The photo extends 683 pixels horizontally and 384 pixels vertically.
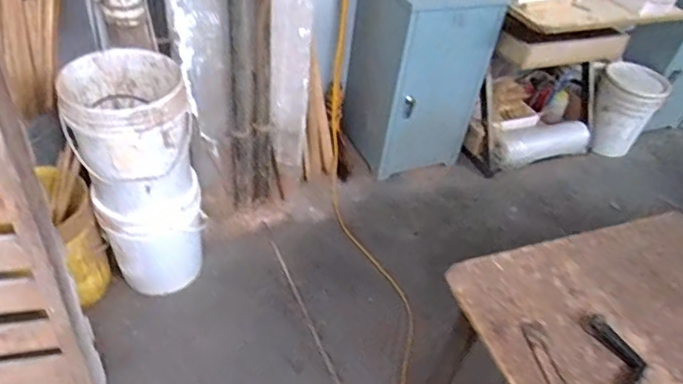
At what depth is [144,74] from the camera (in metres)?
1.386

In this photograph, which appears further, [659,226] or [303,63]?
[303,63]

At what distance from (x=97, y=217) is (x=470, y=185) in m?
1.406

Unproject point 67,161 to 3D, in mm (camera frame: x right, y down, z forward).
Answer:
(-802, -88, 1523)

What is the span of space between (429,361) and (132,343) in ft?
2.993

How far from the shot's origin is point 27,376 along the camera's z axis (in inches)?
54.54

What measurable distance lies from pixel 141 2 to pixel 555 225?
5.587ft

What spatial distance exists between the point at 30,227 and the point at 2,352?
1.560ft

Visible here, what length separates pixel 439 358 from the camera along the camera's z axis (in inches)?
63.18

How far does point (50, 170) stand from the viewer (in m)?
1.531

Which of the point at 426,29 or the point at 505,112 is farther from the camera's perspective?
the point at 505,112

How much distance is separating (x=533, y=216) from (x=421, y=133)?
1.880 feet

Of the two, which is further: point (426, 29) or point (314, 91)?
point (314, 91)

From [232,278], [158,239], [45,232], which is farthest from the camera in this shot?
[232,278]

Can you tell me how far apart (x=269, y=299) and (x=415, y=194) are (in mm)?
752

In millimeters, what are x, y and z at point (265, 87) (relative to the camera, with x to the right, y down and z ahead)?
(-234, -325, 1605)

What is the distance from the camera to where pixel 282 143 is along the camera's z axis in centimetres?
181.7

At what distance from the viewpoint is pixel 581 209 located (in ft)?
7.066

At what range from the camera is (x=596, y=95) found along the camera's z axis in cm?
241.5

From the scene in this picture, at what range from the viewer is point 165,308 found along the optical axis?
5.278ft

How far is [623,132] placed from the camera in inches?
98.19

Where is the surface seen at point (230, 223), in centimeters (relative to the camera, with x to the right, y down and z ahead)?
(-40.6, 11.7, 189.0)

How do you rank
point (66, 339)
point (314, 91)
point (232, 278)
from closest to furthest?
point (66, 339) < point (232, 278) < point (314, 91)
